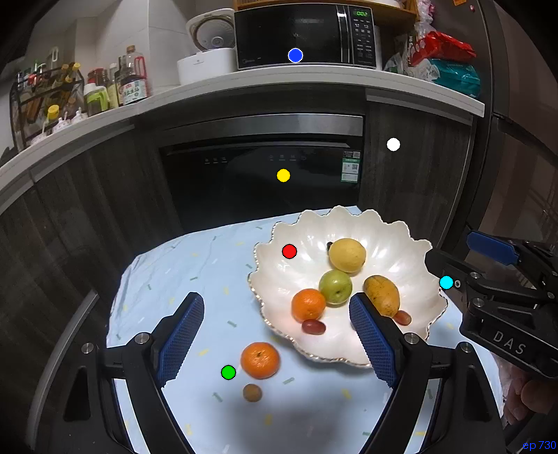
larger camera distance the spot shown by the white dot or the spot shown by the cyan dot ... The spot shown by the white dot
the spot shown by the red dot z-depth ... 35.2 cm
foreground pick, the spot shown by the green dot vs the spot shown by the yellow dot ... The spot shown by the green dot
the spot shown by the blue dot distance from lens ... 47.2 cm
